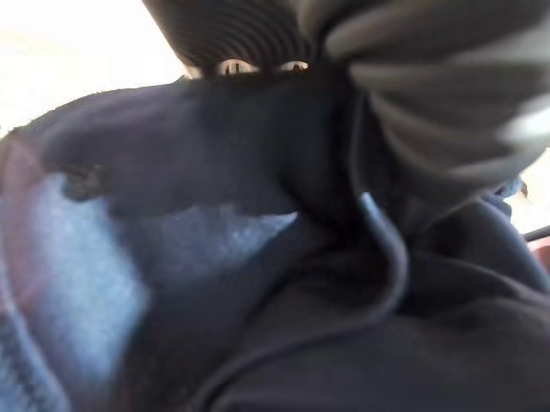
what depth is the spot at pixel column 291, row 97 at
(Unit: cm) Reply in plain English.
I'd estimate 7.1 centimeters.
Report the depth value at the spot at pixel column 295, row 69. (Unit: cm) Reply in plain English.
I'd say 7.3 centimeters.
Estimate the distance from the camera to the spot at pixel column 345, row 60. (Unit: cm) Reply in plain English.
It's 5.9 centimeters away.
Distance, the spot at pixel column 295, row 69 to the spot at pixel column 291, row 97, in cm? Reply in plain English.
0.8 centimeters or so.
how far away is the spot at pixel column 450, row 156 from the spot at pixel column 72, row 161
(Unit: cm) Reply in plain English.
Around 9.4 centimeters.
